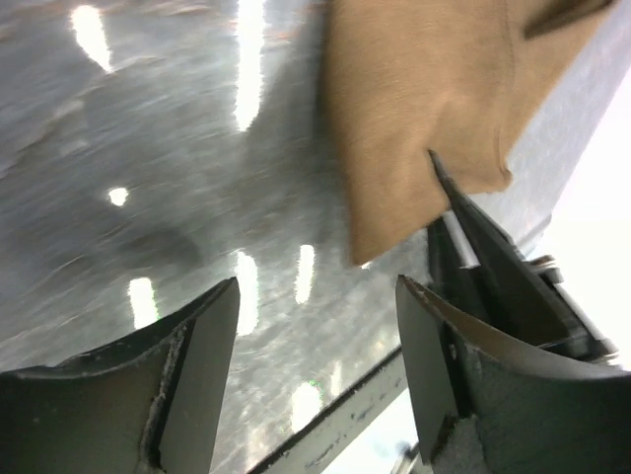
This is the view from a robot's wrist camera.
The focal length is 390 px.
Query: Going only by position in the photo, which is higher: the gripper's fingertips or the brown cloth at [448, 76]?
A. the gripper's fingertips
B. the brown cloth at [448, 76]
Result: B.
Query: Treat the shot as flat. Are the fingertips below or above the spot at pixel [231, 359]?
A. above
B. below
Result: A.
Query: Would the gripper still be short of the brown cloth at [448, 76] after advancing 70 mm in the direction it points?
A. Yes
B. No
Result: A.
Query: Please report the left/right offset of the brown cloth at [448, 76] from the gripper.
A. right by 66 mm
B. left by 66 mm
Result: A.
